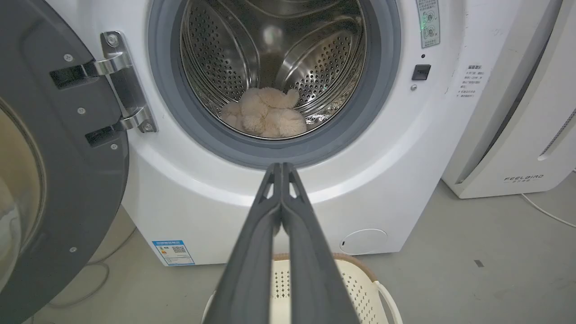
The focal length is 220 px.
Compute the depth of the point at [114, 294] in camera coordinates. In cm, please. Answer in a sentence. Looking through the camera, the point at [114, 294] is about 52.0 cm away.
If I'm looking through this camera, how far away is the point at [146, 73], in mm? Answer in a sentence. The distance from the camera to the point at [146, 73] is 290 mm.
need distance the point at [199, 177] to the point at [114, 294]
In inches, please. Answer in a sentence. The actual distance between the point at [199, 177] and the point at [114, 294] is close to 16.7 in.
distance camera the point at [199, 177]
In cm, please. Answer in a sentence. The camera is separated from the point at [199, 177] by 39.8 cm.
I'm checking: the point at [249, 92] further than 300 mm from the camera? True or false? true
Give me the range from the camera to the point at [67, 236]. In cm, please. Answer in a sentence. Seen from the camera, the point at [67, 236] lies at a depth of 27.3 cm.
